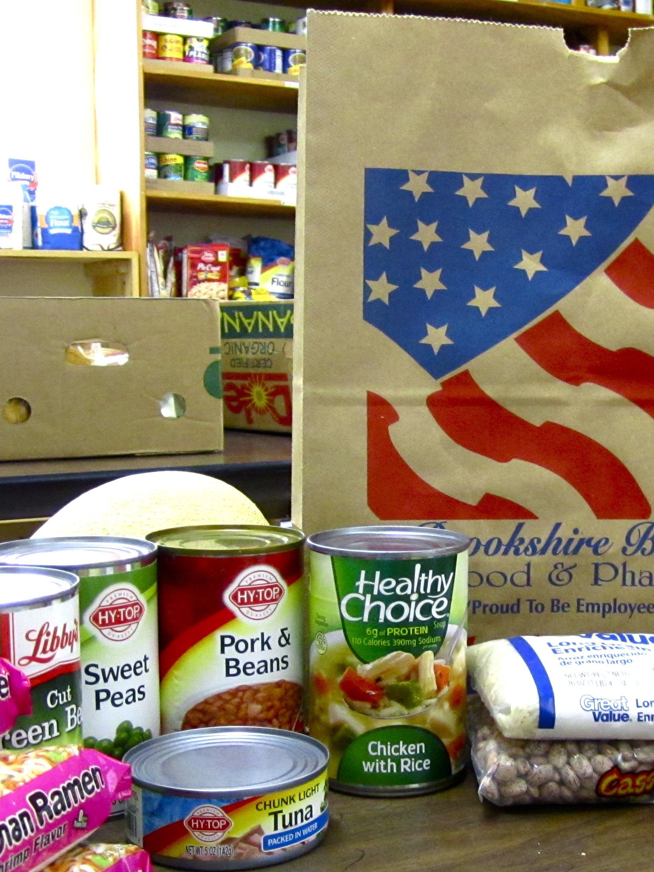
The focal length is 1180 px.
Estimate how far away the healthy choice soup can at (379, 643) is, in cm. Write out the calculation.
Opposite edges: (389, 525), (389, 795)
Real size ≈ 15.6 cm
Size in pixels = 795 - 525 = 270 px
Distance from the camera = focal length × real size / size in pixels = 1180 × 15.6 / 270 = 68.2 cm
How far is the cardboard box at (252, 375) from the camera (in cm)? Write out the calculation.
Opposite edges: (256, 302), (256, 430)
Real size ≈ 26.0 cm
Size in pixels = 430 - 302 = 128 px
Distance from the camera = focal length × real size / size in pixels = 1180 × 26.0 / 128 = 239.7 cm
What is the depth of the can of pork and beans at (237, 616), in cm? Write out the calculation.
Opposite edges: (230, 525), (231, 725)
Real size ≈ 11.5 cm
Size in pixels = √((231 - 230)² + (725 - 525)²) = 200 px
Distance from the camera = focal length × real size / size in pixels = 1180 × 11.5 / 200 = 67.8 cm
